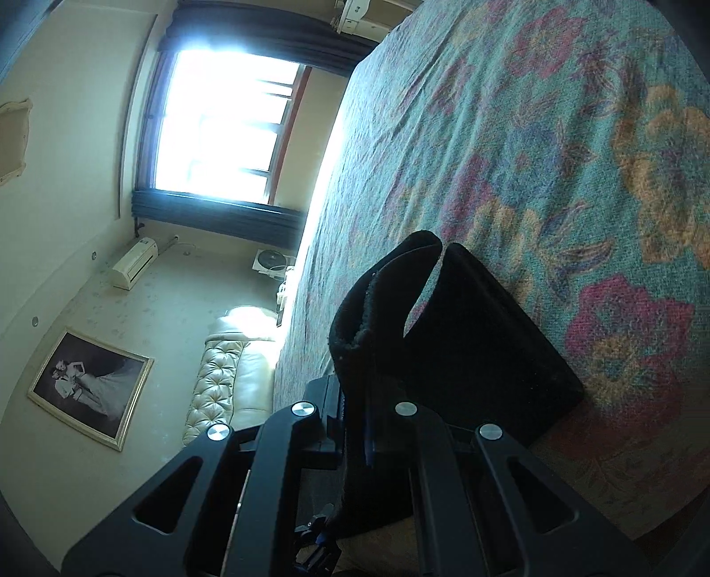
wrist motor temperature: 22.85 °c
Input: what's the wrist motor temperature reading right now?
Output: it's 22.85 °c
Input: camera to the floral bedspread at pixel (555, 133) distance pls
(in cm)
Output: 10.2 centimeters
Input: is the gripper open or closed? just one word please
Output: closed
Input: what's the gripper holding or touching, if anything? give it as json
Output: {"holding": "black cloth"}
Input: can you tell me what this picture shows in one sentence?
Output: a sideways view of a bright bedroom where a black gripper has a piece of dark fabric over a floral bedspread, with a window, dark curtains and a framed wedding-style photo on the wall.
